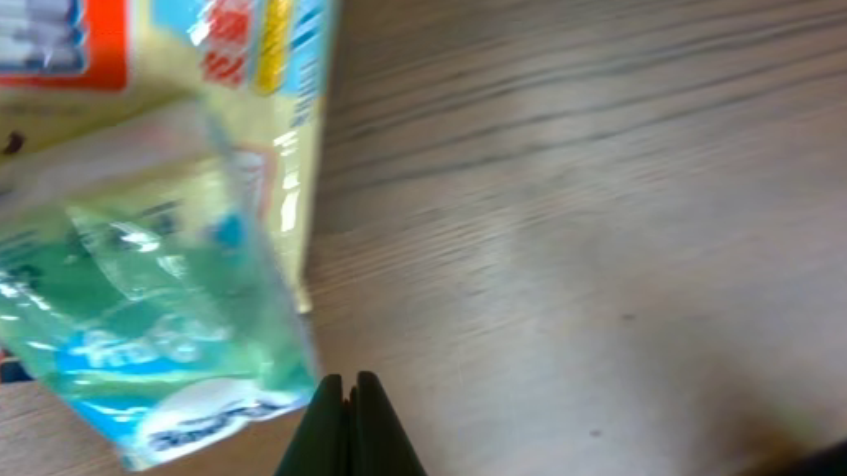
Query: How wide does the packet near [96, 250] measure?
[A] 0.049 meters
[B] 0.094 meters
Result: A
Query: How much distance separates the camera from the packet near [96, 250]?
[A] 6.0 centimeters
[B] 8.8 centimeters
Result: B
